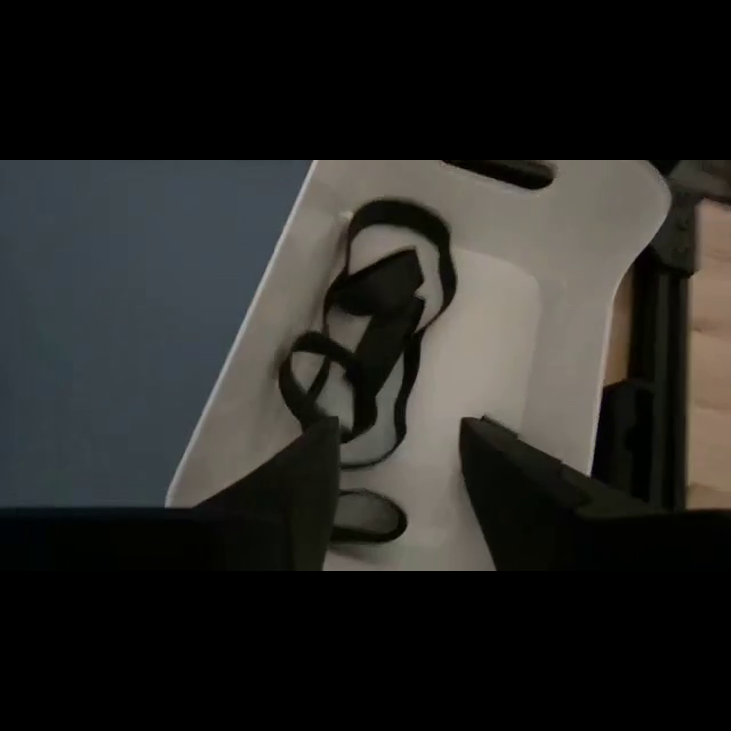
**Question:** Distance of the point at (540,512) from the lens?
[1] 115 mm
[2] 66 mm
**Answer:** 2

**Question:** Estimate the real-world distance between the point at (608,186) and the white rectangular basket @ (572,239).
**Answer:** 31 mm

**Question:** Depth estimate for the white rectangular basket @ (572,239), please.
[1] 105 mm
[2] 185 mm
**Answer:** 2

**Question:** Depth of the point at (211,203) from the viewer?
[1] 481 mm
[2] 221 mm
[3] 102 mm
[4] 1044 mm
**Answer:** 2

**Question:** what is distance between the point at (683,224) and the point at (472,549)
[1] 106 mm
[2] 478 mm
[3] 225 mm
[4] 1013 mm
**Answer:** 3

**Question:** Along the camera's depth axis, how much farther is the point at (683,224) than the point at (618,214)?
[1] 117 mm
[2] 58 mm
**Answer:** 2

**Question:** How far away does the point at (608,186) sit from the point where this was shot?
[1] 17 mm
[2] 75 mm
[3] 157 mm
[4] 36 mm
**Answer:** 3

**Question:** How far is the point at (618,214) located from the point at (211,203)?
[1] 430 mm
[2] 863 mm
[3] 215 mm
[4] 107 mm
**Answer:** 3

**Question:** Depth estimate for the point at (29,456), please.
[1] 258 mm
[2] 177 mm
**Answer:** 2

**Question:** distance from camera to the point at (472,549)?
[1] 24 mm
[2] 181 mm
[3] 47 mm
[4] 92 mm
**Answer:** 2

